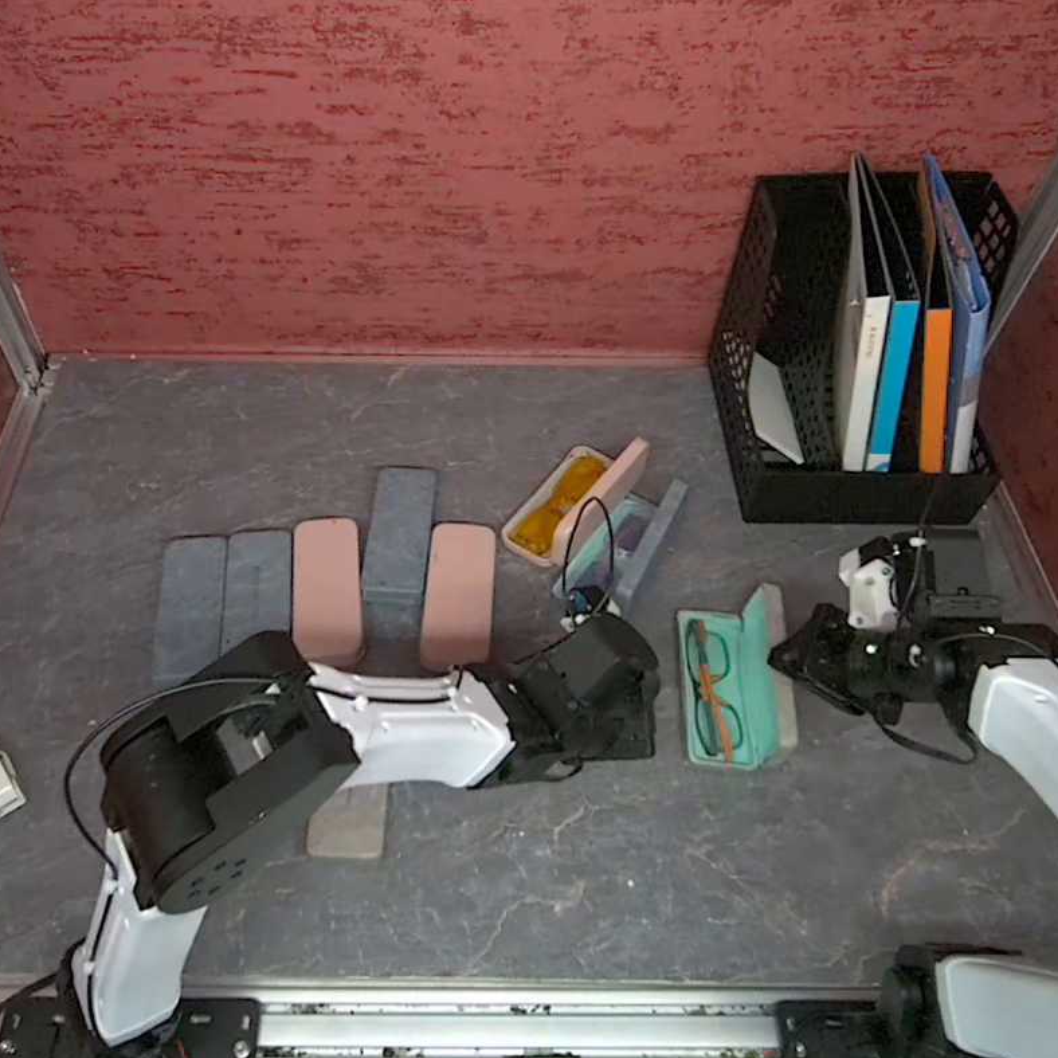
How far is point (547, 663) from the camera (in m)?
0.73
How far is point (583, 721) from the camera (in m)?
0.75
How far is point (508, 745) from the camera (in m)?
0.65
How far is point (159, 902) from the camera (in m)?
0.48
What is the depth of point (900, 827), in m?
0.88
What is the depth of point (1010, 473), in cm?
117.7
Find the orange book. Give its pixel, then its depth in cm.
(935, 333), 88.7 cm
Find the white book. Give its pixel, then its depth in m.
(862, 336), 0.901 m
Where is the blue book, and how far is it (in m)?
(968, 325), 0.867 m
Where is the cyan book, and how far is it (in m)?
(894, 410), 0.968 m
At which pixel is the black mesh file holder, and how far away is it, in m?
(774, 363), 1.218 m
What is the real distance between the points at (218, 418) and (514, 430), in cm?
36.0
